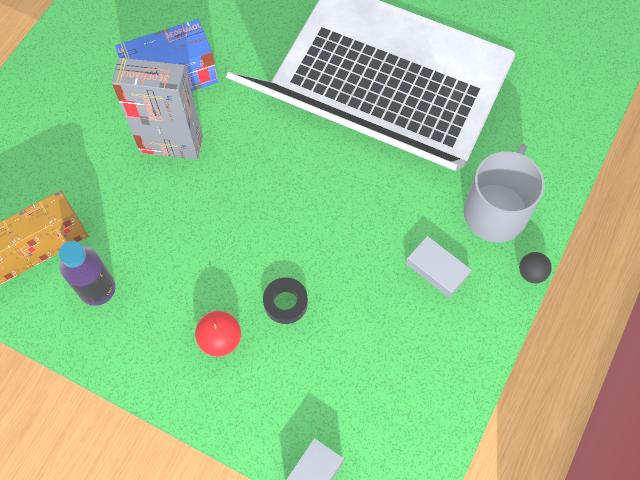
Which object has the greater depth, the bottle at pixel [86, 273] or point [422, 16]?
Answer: Point [422, 16].
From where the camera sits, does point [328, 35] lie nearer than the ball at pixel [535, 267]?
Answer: No.
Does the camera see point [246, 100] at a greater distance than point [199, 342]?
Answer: Yes.
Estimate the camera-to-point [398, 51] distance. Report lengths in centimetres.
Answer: 129 centimeters.
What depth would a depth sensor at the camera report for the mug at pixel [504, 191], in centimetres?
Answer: 121 centimeters.
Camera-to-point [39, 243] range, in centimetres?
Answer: 113 centimeters.
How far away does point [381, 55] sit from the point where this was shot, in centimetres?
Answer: 129 centimeters.
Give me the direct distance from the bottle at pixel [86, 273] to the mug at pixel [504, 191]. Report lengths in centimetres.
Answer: 59 centimeters.
